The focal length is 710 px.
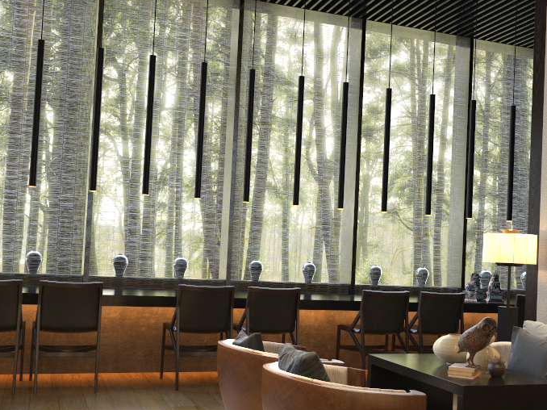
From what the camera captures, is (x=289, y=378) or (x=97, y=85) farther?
(x=97, y=85)

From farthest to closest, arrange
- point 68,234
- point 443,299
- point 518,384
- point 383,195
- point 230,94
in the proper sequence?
1. point 68,234
2. point 230,94
3. point 383,195
4. point 443,299
5. point 518,384

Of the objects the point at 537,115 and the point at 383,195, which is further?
the point at 383,195

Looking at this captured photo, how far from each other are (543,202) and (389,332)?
188 centimetres

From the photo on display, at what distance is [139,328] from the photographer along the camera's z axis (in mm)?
6359

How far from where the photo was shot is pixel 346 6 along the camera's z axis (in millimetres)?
8431

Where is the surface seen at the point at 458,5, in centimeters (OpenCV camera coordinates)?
(205, -221, 789)

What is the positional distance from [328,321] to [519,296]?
184 cm

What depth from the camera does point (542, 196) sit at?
5194 millimetres

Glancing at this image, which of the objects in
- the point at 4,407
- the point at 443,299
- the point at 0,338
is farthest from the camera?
the point at 443,299

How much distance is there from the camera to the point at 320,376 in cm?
292

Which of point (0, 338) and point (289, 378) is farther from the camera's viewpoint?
point (0, 338)

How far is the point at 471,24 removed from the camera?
28.0 feet

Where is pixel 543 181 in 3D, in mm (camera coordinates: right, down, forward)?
(1994, -170, 5198)

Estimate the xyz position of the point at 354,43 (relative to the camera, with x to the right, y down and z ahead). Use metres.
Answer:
(0.99, -1.96, 8.70)

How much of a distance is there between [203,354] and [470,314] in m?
3.11

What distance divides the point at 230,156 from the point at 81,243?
13004mm

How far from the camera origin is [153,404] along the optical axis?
16.5ft

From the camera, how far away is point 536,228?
523 centimetres

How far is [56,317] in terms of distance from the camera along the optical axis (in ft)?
17.9

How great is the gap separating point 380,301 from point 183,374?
1.85 metres

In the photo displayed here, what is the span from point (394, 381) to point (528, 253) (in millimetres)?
1443

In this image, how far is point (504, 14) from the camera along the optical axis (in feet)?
26.5
